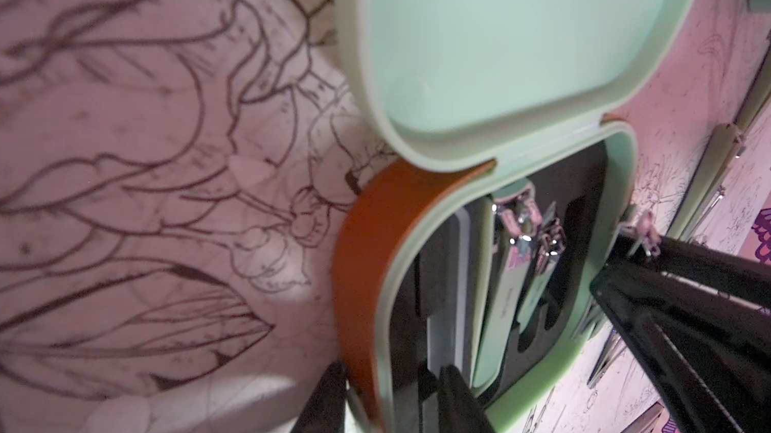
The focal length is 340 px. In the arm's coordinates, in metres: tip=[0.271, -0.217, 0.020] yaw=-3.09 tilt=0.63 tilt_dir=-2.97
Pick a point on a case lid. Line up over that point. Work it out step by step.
Case lid: pixel (514, 0)
Going straight down, the gripper lands at: (393, 384)
Gap right in the picture ≈ 0.016 m
Gap up in the picture ≈ 0.088 m
Picture right, in the arm's axes = (cos(yaw), sin(yaw)) = (cos(-3.09), sin(-3.09)) = (-0.999, -0.052)
Picture up, in the arm's axes = (-sin(yaw), cos(yaw)) = (0.052, -0.999)
Move = gap right * picture right + gap up * picture up = 0.016 * (-0.999, -0.052) + 0.088 * (0.052, -0.999) = (-0.011, -0.089) m
Target = tip + move = (0.271, -0.217) + (-0.011, -0.089) = (0.260, -0.306) m
Distance to move = sqrt((-0.011)^2 + (-0.089)^2) = 0.090 m
Lined up to begin with (within 0.02 m)? 0.090 >= 0.02, so no
